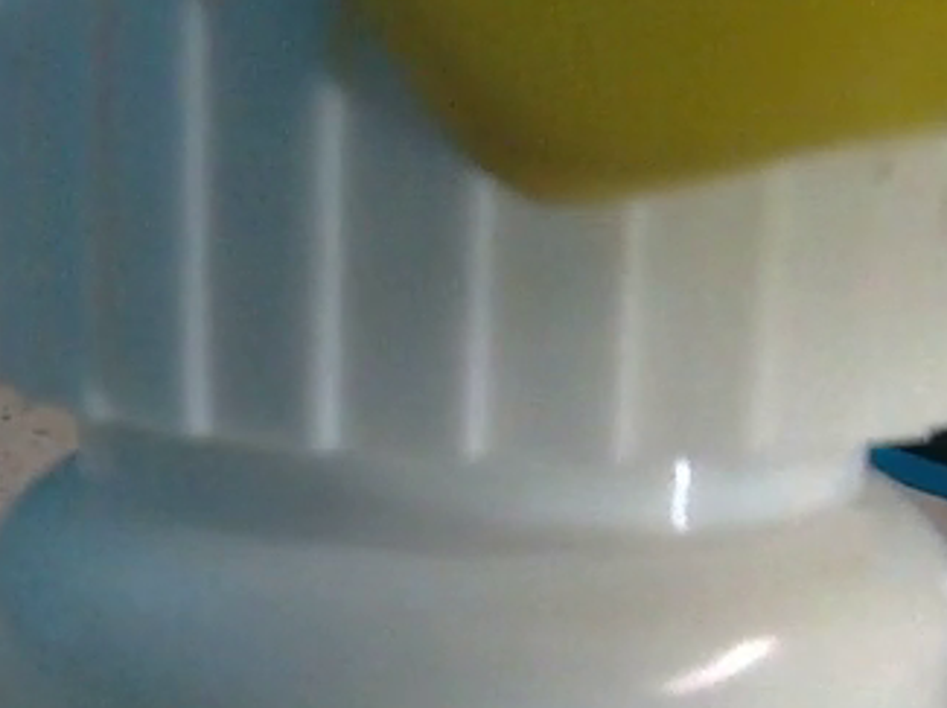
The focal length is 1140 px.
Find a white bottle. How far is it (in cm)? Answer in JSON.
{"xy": [476, 645], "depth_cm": 4.7}
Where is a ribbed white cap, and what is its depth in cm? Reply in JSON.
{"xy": [249, 252], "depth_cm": 4.8}
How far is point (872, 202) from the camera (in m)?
0.049
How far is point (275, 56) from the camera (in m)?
0.045
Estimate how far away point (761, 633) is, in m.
0.050
